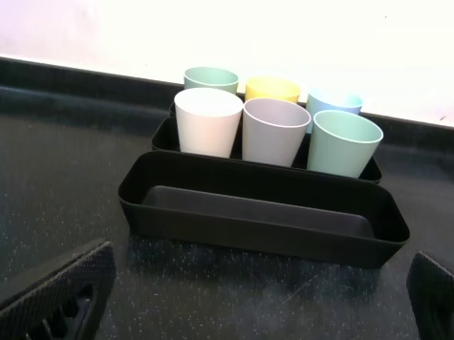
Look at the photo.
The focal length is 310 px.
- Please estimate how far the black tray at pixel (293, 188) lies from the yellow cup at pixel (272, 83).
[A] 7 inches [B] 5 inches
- A
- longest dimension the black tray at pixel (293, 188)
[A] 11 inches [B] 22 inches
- A
